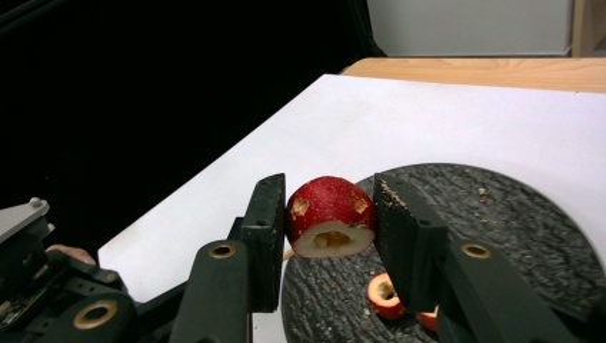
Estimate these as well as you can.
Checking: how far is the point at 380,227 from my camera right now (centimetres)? About 9.1 cm
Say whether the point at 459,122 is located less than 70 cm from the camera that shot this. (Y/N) Y
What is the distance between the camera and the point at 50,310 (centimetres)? About 23.4 cm
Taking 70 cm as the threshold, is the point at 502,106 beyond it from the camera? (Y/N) N
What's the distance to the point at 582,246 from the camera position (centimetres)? About 18.3 cm
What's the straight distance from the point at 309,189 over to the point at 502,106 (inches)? About 13.0 in
